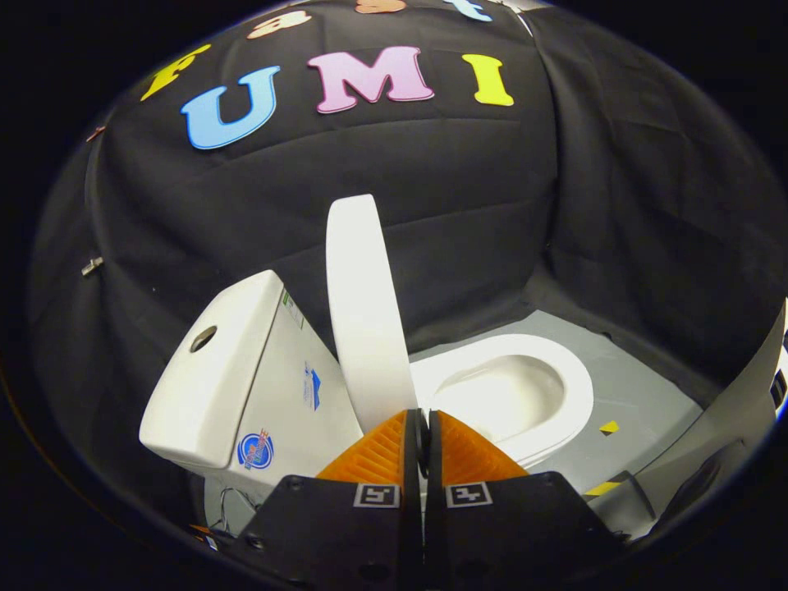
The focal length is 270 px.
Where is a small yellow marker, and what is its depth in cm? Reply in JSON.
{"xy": [609, 427], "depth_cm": 63.6}
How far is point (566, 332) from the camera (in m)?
1.035
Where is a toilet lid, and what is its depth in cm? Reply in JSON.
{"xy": [364, 320], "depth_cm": 12.9}
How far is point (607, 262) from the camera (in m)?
0.899
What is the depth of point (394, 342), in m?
0.132
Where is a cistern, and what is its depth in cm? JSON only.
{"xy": [219, 369], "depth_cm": 17.7}
